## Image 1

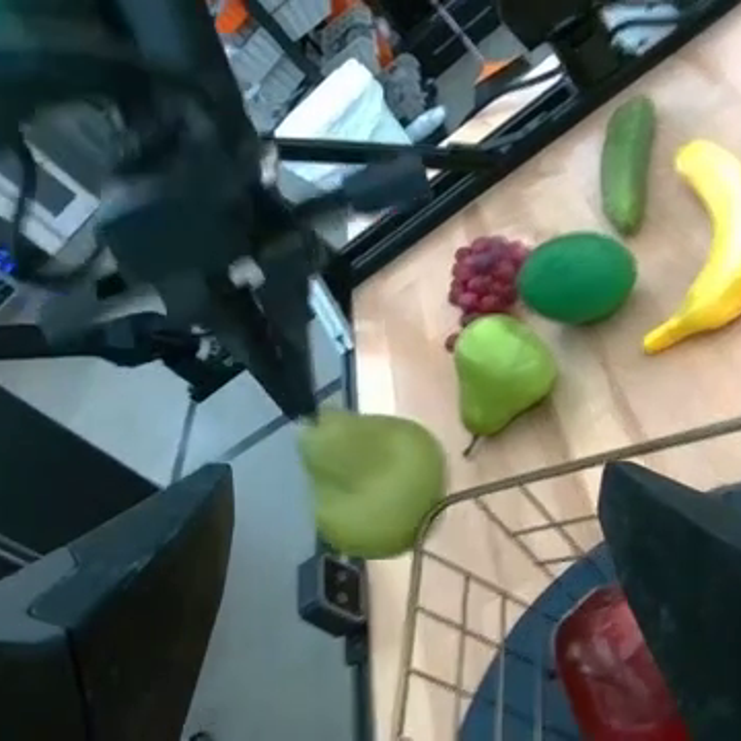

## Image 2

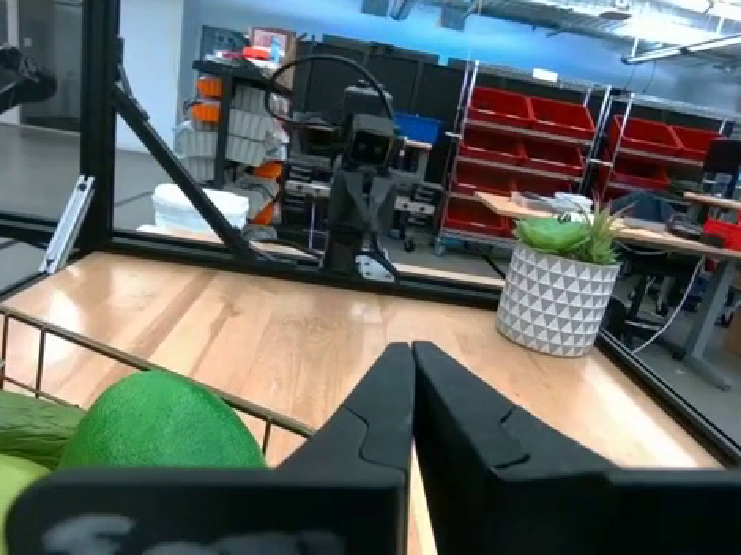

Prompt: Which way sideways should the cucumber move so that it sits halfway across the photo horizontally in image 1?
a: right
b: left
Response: b

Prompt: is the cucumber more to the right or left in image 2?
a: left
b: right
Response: a

